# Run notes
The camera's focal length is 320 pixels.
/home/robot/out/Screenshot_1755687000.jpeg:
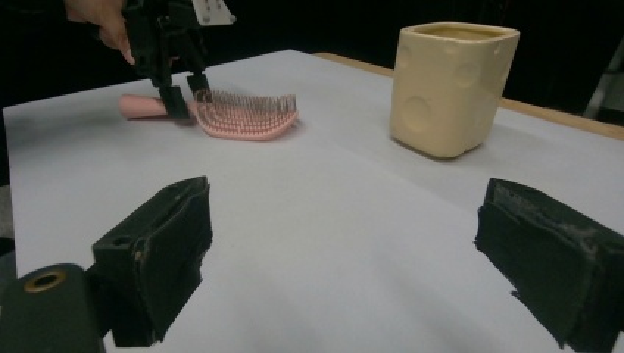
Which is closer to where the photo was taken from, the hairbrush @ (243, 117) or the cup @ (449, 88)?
The cup
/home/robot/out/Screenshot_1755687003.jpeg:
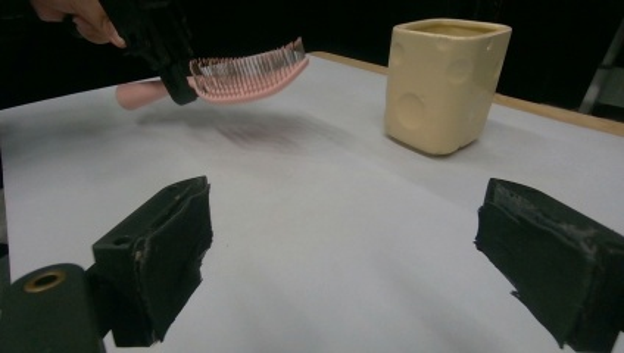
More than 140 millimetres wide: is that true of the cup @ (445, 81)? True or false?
False
